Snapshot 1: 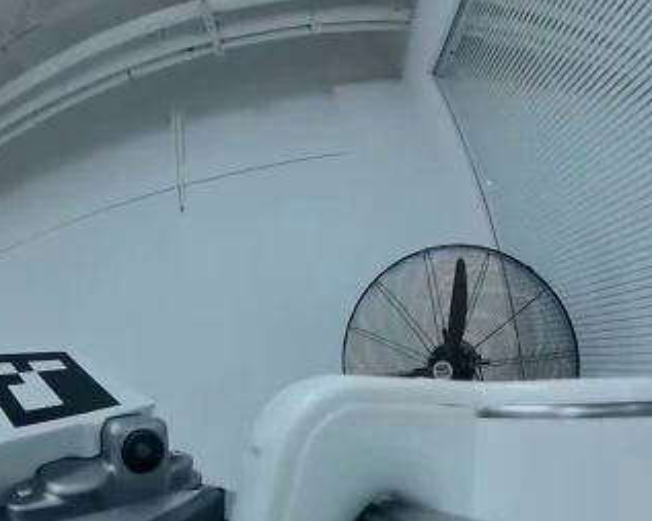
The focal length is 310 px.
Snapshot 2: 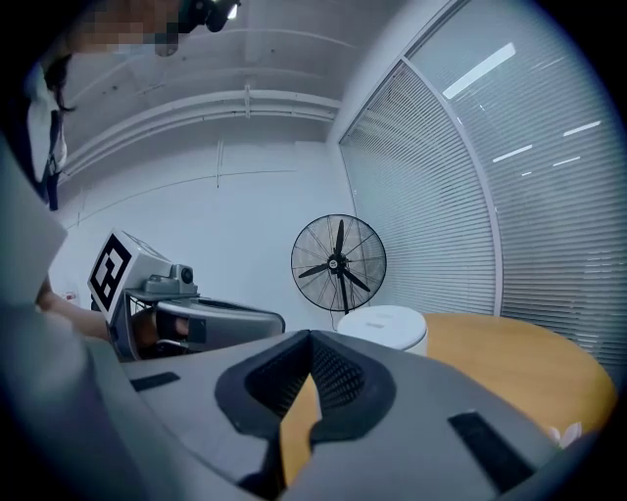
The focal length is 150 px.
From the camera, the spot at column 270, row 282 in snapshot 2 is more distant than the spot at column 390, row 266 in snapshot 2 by 27.0 cm.
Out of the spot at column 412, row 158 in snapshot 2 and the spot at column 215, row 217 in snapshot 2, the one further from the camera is the spot at column 215, row 217 in snapshot 2.
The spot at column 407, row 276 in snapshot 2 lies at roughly 95.8 cm from the camera.
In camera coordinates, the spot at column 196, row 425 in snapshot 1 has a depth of 117.3 cm.
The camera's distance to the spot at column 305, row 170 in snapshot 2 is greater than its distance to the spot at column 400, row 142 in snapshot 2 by 81.0 cm.
